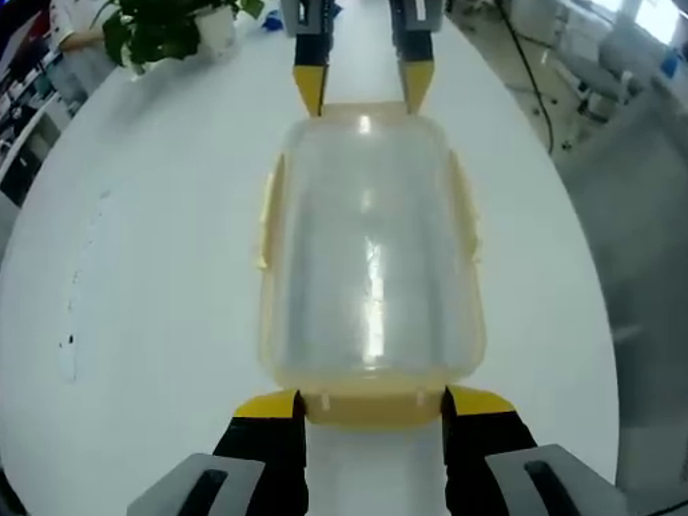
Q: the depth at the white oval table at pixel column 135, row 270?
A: approximately 9.4 inches
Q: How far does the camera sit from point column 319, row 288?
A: approximately 7.4 inches
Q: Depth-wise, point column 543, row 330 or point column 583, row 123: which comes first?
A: point column 543, row 330
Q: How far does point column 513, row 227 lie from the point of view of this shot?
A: approximately 8.9 inches
